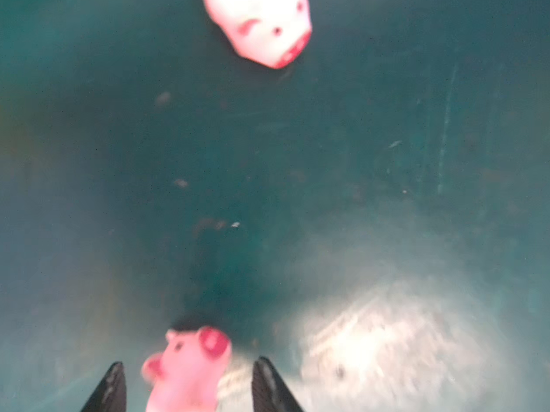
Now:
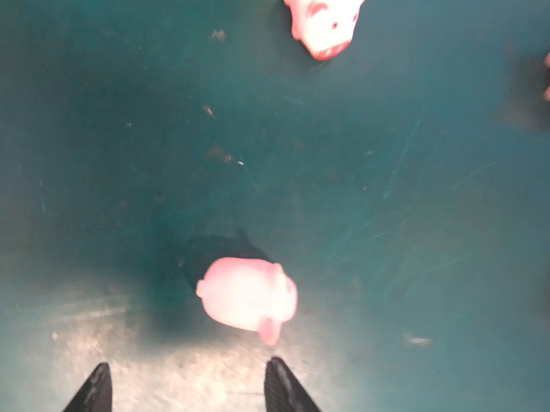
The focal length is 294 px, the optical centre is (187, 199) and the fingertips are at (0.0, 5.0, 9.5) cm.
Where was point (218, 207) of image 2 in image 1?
[228, 282]
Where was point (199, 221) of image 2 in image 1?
[215, 304]
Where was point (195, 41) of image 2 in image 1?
[142, 117]
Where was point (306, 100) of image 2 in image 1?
[286, 119]
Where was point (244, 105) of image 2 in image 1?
[216, 159]
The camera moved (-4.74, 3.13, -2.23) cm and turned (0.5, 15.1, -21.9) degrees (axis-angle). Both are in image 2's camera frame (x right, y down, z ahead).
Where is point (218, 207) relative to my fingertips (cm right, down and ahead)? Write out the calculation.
Match in image 1: (228, 282)
Lens distortion: small
Corrected for the turn = (228, 282) rotated by (-0.5, -15.1, 21.9) degrees = (117, 280)
Shift in x = 117 - 218 = -101 px
Pixels from centre = 117 - 187 = -70 px
Depth = (focal length * move right - pixels from centre * move ahead) / shift = (294 * (-4.74) - (-70) * (-2.23)) / (-101) = (-1393.56 - 156.1) / (-101) = -1549.66 / (-101) = 15.3 cm
Right of the camera = (x - centre x) * depth / focal length = (218 - 187) * 15.3 / 294 = 1.6 cm
Down from the camera = (y - centre y) * depth / focal length = (207 - 199) * 15.3 / 294 = 0.4 cm
From the fingertips = (right, down, depth) - fingertips = (1.6, 0.4, 15.3) - (0.0, 5.0, 9.5) = (1.6, -4.6, 5.8) cm
Between the fingers? no
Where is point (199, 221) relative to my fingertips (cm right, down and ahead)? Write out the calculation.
Match in image 1: (215, 304)
Lens distortion: small
Corrected for the turn = (215, 304) rotated by (-0.5, -15.1, 21.9) degrees = (95, 298)
Shift in x = 95 - 199 = -104 px
Pixels from centre = 95 - 187 = -92 px
Depth = (focal length * move right - pixels from centre * move ahead) / shift = (294 * (-4.74) - (-92) * (-2.23)) / (-104) = (-1393.56 - 205.16) / (-104) = -1598.72 / (-104) = 15.4 cm
Right of the camera = (x - centre x) * depth / focal length = (199 - 187) * 15.4 / 294 = 0.6 cm
Down from the camera = (y - centre y) * depth / focal length = (221 - 199) * 15.4 / 294 = 1.2 cm
From the fingertips = (right, down, depth) - fingertips = (0.6, 1.2, 15.4) - (0.0, 5.0, 9.5) = (0.6, -3.8, 5.9) cm
Between the fingers? no
